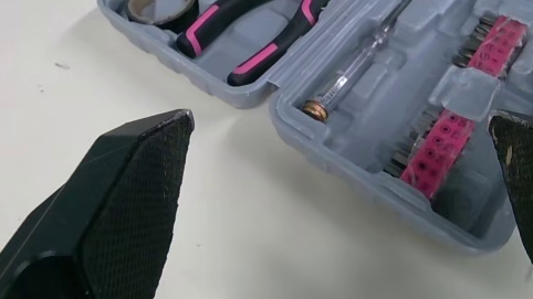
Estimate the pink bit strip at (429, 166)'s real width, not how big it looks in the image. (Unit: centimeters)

Roughly 1.7 cm.

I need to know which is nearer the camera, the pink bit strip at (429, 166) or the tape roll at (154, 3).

The pink bit strip is the nearer one.

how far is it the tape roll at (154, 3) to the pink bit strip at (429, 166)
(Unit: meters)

Roughly 0.183 m in a straight line.

